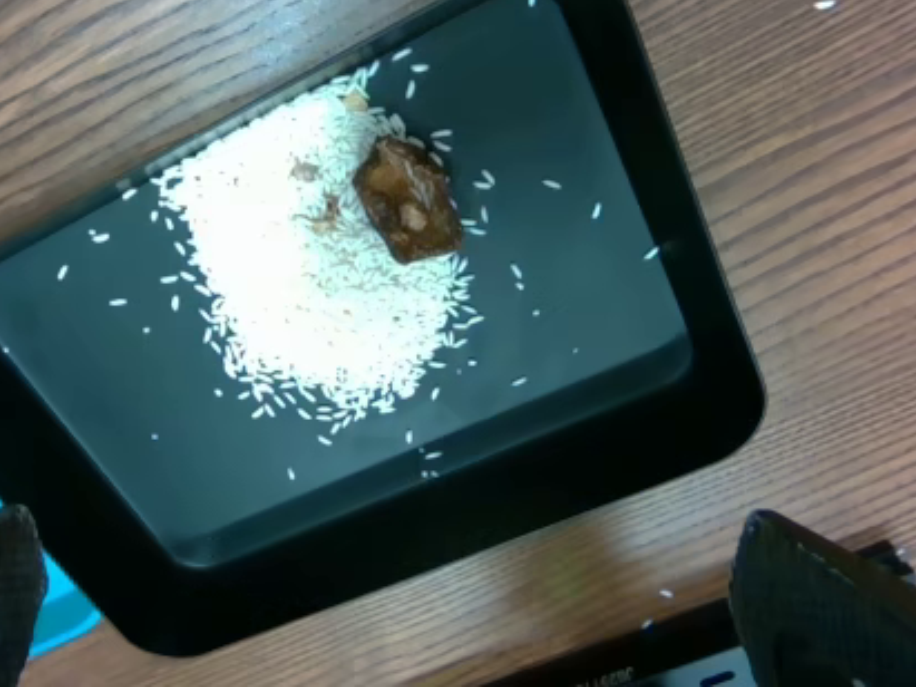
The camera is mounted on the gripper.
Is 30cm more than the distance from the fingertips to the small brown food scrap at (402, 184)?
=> Yes
